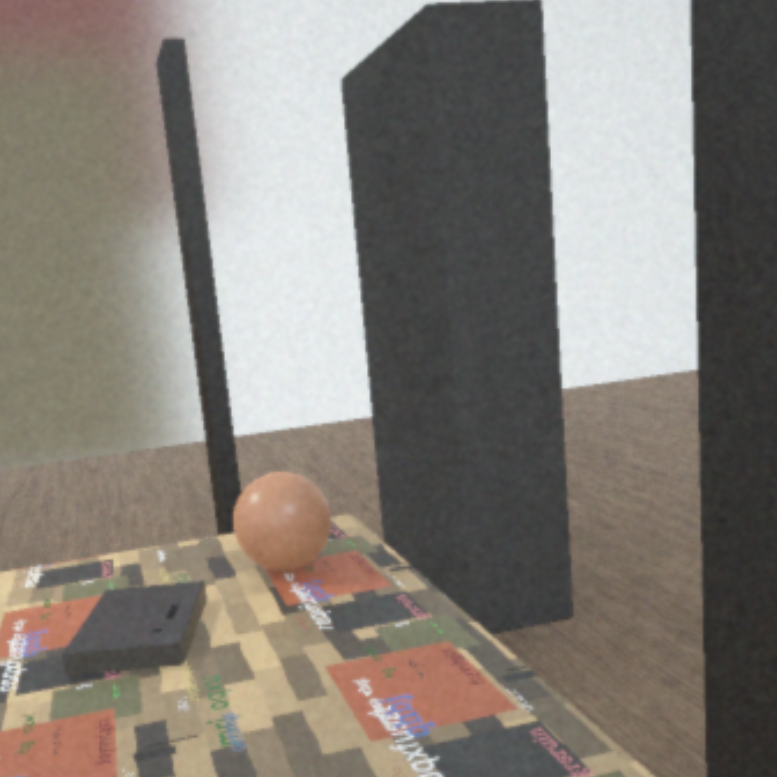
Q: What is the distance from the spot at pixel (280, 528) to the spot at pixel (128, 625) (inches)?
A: 5 in
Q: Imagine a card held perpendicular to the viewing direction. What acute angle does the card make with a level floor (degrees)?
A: 82 degrees
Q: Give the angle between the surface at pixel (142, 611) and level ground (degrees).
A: 0 degrees
